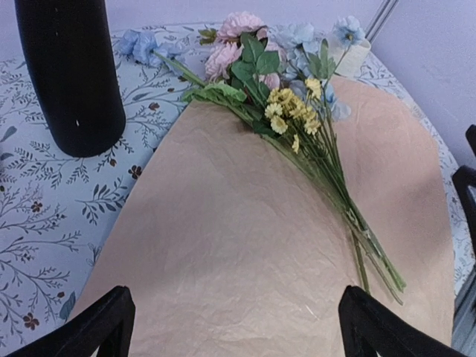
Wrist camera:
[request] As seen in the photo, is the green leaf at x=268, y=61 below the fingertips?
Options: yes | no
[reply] no
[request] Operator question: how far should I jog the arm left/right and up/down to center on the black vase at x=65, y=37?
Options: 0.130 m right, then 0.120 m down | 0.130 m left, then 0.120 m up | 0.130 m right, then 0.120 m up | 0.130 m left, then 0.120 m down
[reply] 0.130 m left, then 0.120 m up
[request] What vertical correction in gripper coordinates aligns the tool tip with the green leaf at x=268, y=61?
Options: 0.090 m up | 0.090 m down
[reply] 0.090 m up
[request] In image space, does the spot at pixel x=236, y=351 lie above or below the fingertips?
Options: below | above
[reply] below
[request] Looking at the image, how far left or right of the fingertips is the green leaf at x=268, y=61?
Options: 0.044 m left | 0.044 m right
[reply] 0.044 m right
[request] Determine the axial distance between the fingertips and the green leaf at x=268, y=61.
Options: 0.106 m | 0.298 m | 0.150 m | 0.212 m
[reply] 0.298 m
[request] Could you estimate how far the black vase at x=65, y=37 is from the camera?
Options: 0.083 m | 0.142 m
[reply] 0.142 m
